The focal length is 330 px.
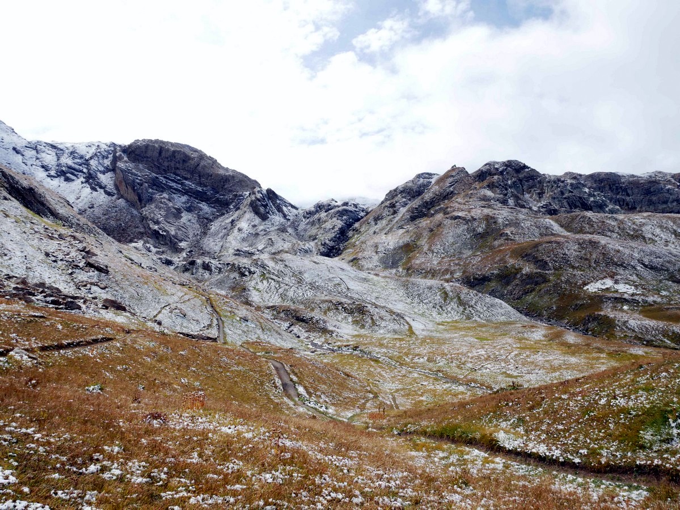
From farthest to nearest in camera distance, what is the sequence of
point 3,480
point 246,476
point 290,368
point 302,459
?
1. point 290,368
2. point 302,459
3. point 246,476
4. point 3,480

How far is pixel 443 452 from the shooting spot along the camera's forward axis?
25.6 meters

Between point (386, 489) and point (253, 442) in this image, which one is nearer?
point (386, 489)

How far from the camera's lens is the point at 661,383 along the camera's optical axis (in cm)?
2522

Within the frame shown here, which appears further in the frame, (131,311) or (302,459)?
(131,311)

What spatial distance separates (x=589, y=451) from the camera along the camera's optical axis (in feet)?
71.0

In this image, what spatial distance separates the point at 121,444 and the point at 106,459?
1.89m

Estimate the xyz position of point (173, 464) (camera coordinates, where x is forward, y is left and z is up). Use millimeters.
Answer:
(13109, 6642, -8348)

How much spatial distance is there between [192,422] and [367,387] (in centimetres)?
5079

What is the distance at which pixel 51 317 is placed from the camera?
128 ft

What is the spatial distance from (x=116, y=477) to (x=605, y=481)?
24.2 meters

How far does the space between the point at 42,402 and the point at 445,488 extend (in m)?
20.5

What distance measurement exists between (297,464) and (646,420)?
23321mm

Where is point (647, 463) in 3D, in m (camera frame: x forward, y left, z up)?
(18.89, -17.68, -11.96)

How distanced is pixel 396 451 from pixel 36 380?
24853 millimetres

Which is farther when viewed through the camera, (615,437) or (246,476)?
(615,437)

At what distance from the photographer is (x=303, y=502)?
12352mm

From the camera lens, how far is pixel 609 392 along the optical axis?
2672 centimetres

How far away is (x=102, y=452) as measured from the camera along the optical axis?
40.8 feet

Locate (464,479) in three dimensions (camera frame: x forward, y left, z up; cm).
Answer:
(1900, -720, -1298)

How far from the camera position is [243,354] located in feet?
187

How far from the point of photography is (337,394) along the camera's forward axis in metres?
54.8

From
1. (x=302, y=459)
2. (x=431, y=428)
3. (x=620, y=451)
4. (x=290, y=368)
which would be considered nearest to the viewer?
(x=302, y=459)
